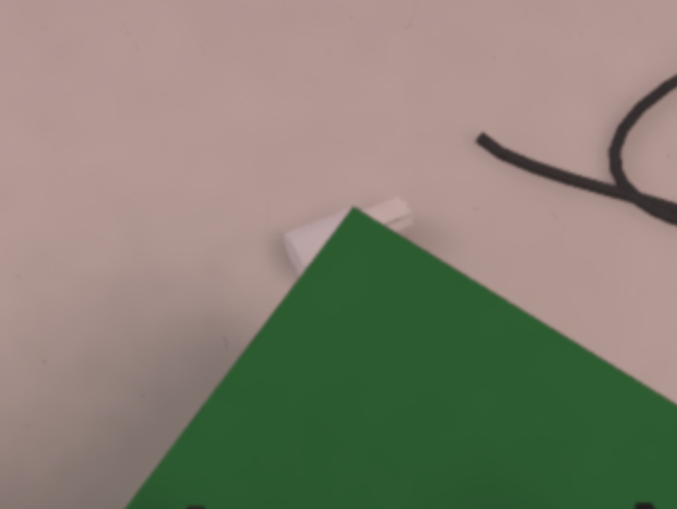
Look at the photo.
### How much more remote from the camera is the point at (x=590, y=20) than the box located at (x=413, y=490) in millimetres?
Something like 194 millimetres.

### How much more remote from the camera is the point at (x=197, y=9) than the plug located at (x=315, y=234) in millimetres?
Something like 54 millimetres.

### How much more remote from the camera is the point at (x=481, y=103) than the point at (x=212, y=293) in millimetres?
Something like 47 millimetres.

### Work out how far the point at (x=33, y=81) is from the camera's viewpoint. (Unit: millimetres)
It's about 303 millimetres away.

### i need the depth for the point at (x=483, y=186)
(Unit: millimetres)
Maybe 302 millimetres.

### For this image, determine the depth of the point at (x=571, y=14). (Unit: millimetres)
The point at (x=571, y=14) sits about 346 millimetres away.

